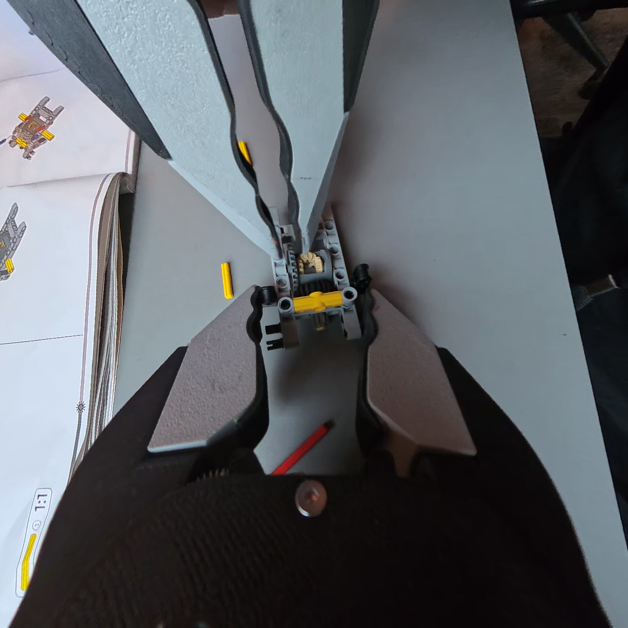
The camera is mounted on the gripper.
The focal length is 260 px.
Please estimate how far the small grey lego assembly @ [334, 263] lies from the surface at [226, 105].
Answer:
Approximately 86 mm.
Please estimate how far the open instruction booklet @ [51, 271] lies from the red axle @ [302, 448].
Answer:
Approximately 193 mm.
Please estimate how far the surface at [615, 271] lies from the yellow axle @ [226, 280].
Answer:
Approximately 220 mm.
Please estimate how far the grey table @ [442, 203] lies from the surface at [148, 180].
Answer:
Approximately 206 mm.
